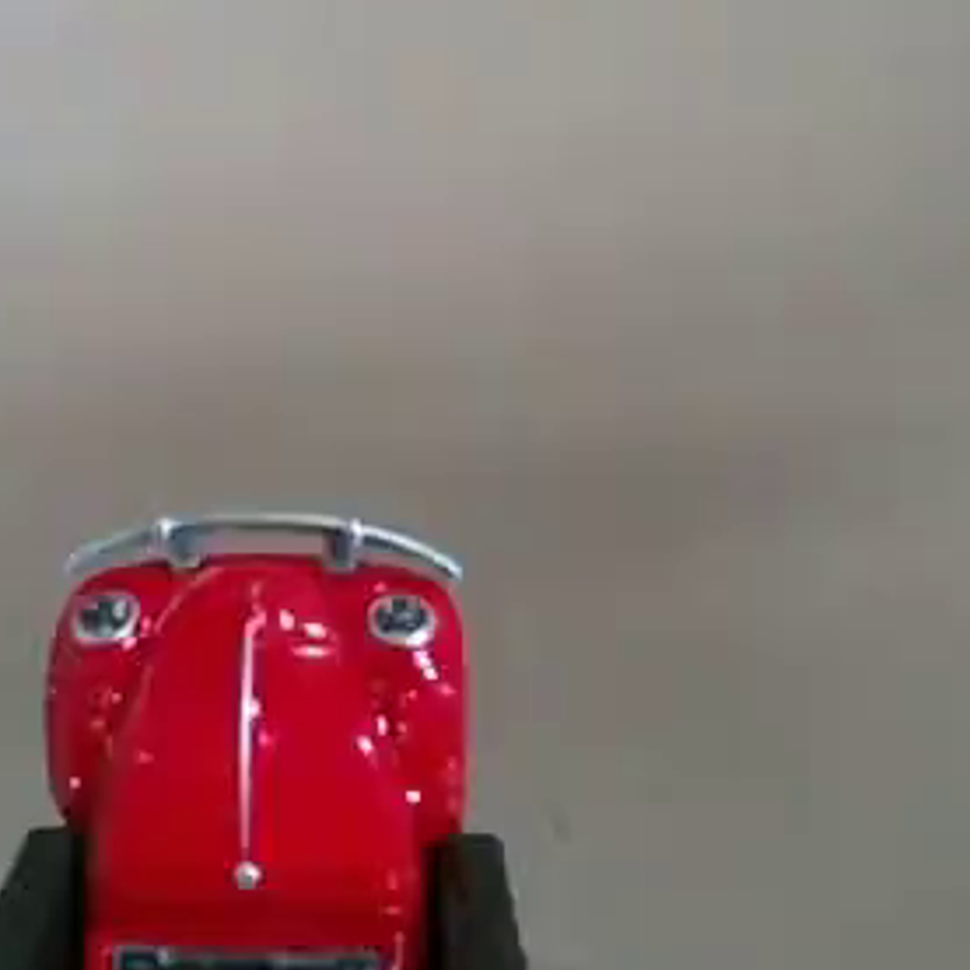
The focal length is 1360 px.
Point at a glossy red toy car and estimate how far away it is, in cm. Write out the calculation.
Location: (253, 695)
Endpoints: (89, 898), (425, 898)
Apparent size = 425 − 89 = 336 px
Physical size ≈ 3.3 cm
Depth = focal length × physical size / apparent size = 1360 × 3.3 / 336 = 13.4 cm
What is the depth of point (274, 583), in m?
0.149
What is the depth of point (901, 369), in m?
0.336
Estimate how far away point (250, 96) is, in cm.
30.5
